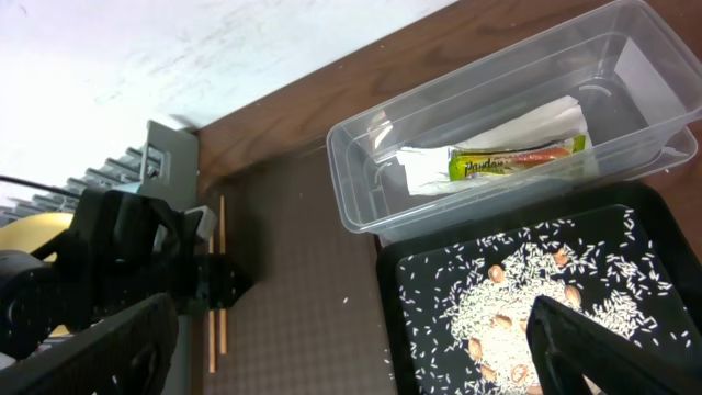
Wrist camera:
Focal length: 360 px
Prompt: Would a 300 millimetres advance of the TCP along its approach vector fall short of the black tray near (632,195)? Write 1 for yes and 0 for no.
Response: 0

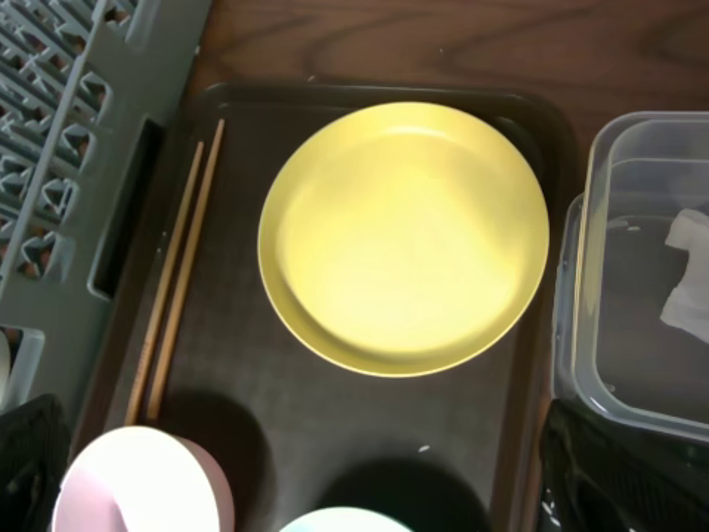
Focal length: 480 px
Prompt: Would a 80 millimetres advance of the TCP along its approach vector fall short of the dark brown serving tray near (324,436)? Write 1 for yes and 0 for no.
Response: 1

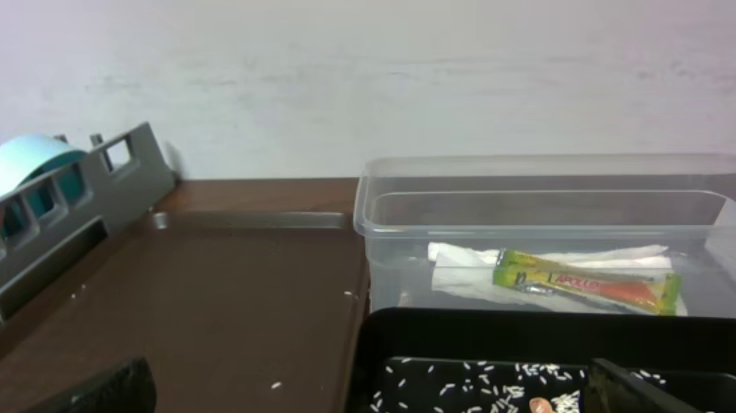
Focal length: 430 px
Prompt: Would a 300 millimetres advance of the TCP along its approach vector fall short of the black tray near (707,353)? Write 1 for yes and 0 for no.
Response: 0

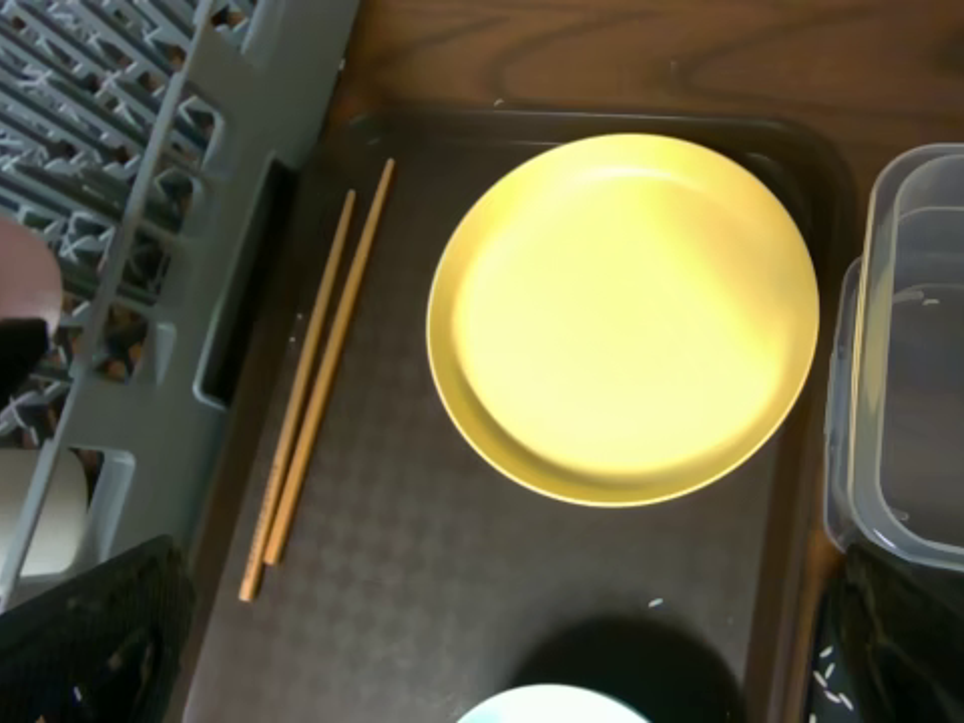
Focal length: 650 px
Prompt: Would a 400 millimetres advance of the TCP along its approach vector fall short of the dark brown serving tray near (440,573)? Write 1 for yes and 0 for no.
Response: 0

